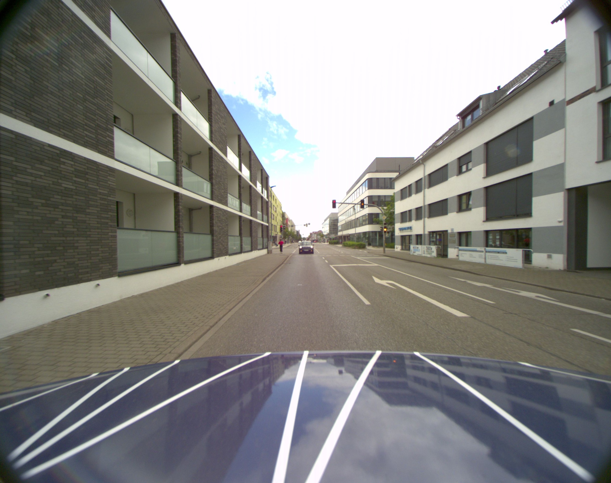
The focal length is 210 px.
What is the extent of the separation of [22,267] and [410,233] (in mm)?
25778

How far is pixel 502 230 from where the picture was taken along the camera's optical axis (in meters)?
12.4

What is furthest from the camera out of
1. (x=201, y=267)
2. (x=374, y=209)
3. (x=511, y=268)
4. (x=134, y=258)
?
(x=374, y=209)

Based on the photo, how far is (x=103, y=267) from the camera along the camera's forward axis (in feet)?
16.5

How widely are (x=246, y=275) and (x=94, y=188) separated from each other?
6.49 meters

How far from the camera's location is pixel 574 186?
29.5 ft

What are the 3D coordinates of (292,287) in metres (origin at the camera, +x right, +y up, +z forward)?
(-0.52, -1.62, 7.94)

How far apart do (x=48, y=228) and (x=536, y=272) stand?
1563 centimetres

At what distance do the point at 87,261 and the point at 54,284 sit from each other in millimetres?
708

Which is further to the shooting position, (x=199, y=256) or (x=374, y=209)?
(x=374, y=209)

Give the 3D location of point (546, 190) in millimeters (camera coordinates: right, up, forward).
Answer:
(11208, 2476, 10050)

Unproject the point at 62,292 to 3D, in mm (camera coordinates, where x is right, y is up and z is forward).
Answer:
(-4745, -948, 4166)

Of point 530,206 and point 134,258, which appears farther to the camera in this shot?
point 530,206

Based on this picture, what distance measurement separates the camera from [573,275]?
8.43 m

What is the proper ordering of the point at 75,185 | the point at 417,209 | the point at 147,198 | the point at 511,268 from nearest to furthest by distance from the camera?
1. the point at 75,185
2. the point at 147,198
3. the point at 511,268
4. the point at 417,209

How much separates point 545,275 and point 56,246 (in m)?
15.2

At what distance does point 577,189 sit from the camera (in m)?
9.09

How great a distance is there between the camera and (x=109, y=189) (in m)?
5.16

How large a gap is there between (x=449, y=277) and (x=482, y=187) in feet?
28.1

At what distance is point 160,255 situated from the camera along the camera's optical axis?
720 centimetres

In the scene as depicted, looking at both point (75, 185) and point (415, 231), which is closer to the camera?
point (75, 185)

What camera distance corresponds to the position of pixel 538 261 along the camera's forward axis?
10434 millimetres

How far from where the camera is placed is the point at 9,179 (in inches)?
136
